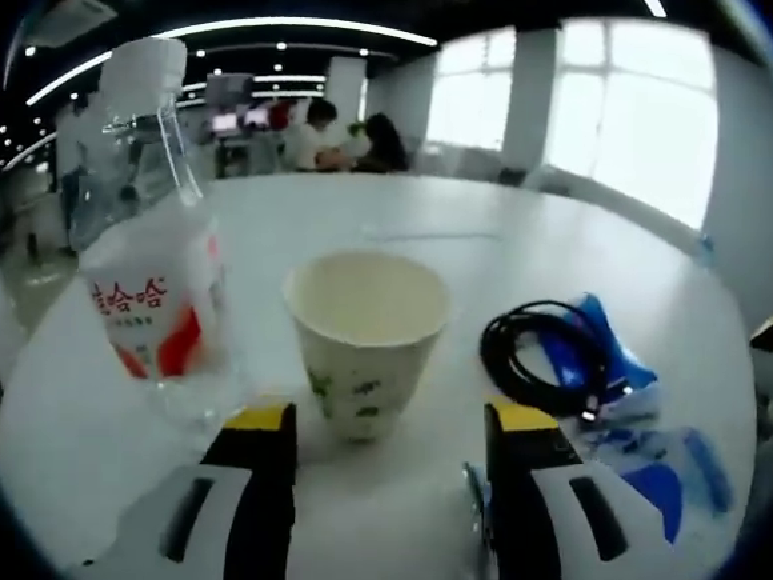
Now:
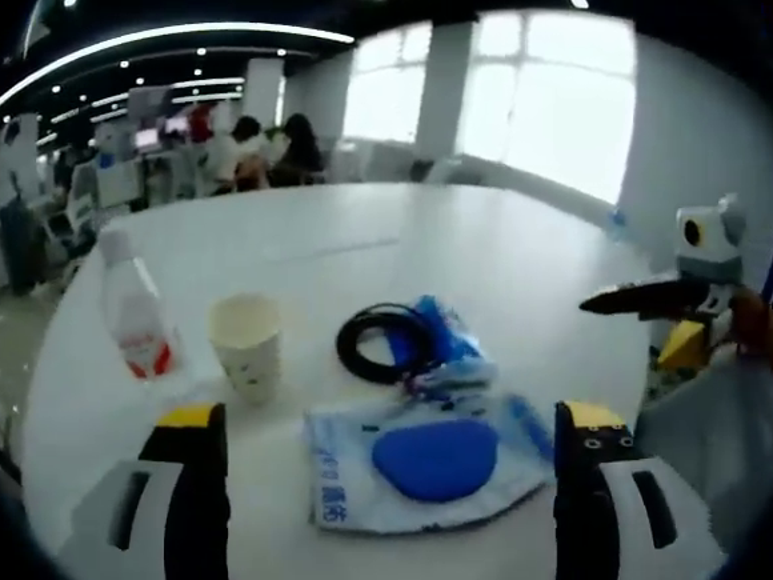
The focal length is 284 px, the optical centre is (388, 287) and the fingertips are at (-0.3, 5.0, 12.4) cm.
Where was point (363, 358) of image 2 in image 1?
[527, 372]
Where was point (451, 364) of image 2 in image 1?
[638, 390]
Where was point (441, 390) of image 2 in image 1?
[622, 424]
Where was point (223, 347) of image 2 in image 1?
[321, 335]
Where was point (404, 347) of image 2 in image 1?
[570, 362]
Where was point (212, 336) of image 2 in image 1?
[300, 314]
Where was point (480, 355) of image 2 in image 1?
[656, 379]
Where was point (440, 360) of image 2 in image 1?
[621, 384]
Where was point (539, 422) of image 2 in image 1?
[718, 466]
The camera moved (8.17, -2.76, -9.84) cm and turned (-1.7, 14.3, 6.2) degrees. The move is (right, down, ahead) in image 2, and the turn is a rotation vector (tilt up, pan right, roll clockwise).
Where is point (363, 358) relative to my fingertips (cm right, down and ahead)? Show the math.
Same point in image 1: (527, 372)
Lens distortion: too large to triangulate
Estimated depth ≈ 28.7 cm
Right of the camera ≈ -2.7 cm
Down from the camera ≈ 7.3 cm
From the fingertips = (right, down, depth) - fingertips = (-2.7, 7.3, 28.7) - (-0.3, 5.0, 12.4) = (-2.4, 2.3, 16.3) cm
Would closing now pinch that exact spot? no
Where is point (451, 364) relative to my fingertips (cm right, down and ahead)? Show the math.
Same point in image 1: (638, 390)
Lens distortion: too large to triangulate
Estimated depth ≈ 26.6 cm
Right of the camera ≈ 6.1 cm
Down from the camera ≈ 7.6 cm
From the fingertips = (right, down, depth) - fingertips = (6.1, 7.6, 26.6) - (-0.3, 5.0, 12.4) = (6.4, 2.6, 14.2) cm
Would closing now pinch that exact spot? no
